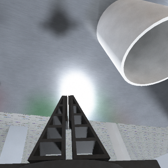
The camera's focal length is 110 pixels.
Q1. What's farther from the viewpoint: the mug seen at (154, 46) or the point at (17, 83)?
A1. the point at (17, 83)

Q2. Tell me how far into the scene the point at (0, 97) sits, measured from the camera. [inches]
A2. 10.6 inches

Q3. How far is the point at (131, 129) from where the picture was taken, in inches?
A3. 102.7 inches

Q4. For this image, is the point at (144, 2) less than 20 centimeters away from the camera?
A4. yes

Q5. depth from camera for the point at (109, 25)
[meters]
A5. 0.164 meters

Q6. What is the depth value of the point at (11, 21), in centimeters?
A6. 17.1 centimeters

